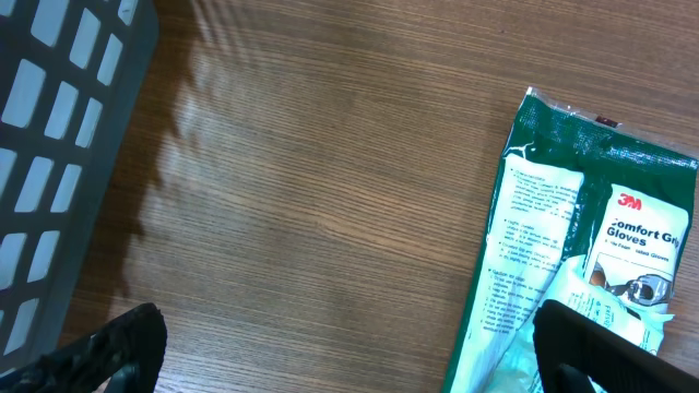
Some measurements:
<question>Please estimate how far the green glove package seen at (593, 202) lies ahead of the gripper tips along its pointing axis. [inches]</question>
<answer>5.4 in from the fingertips.</answer>
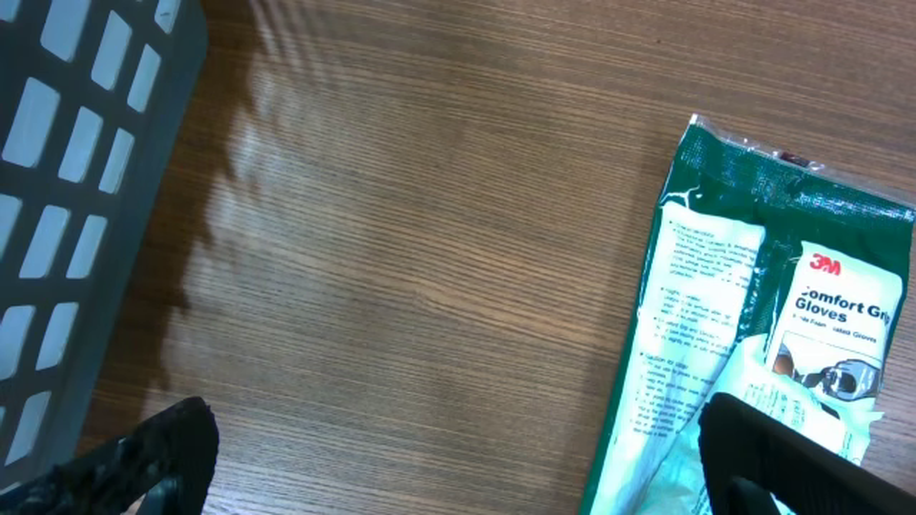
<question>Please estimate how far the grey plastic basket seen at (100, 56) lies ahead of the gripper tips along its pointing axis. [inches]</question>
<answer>4.3 in from the fingertips.</answer>
